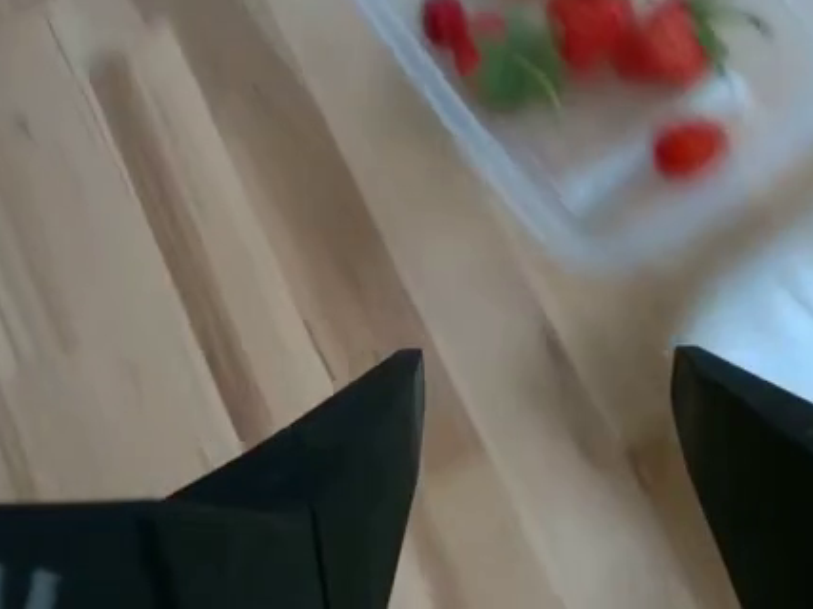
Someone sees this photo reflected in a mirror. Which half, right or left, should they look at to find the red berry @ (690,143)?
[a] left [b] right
[a]

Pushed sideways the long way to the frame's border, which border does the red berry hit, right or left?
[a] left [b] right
[a]

